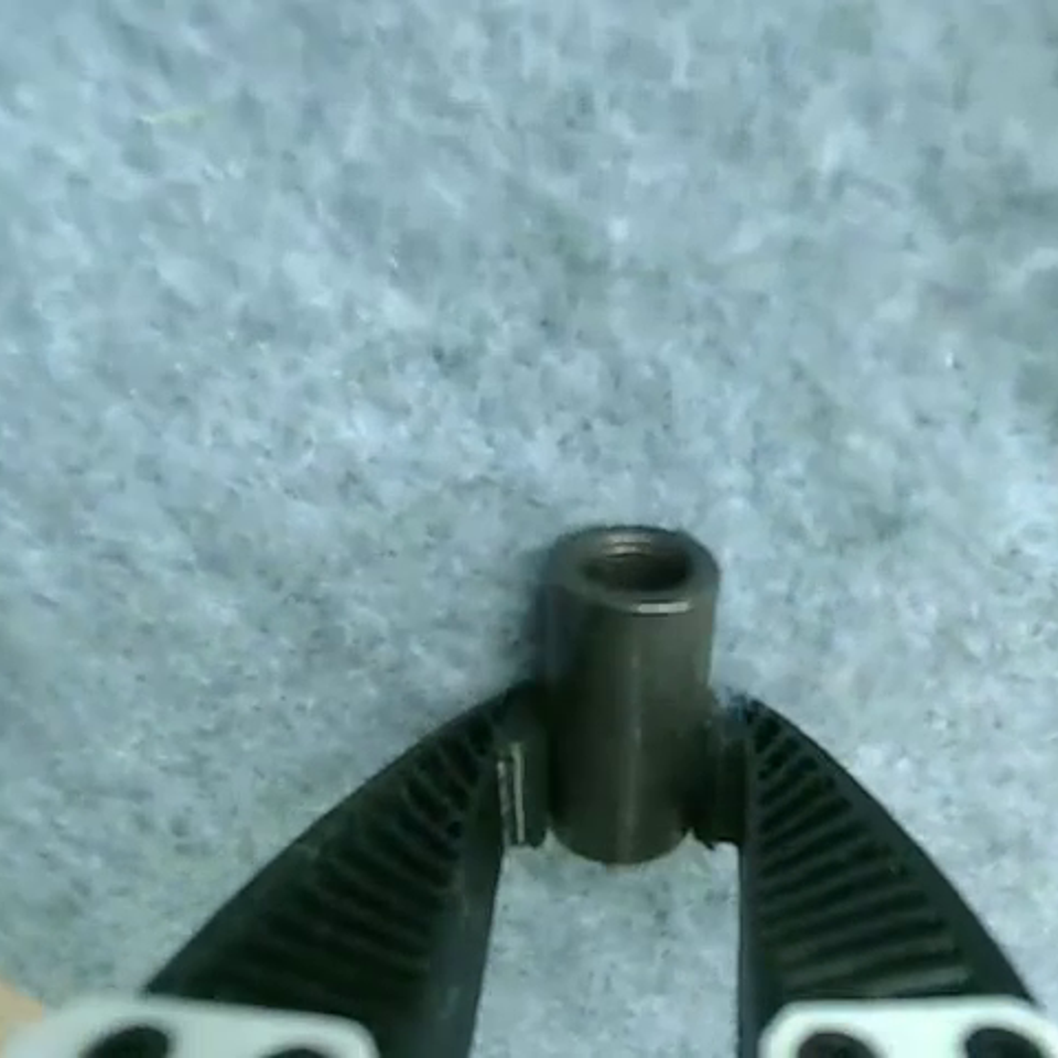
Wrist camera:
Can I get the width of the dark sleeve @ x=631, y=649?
approximately 1.9 centimetres
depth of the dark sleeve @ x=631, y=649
approximately 9.8 centimetres
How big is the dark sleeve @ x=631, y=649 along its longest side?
approximately 3.8 centimetres
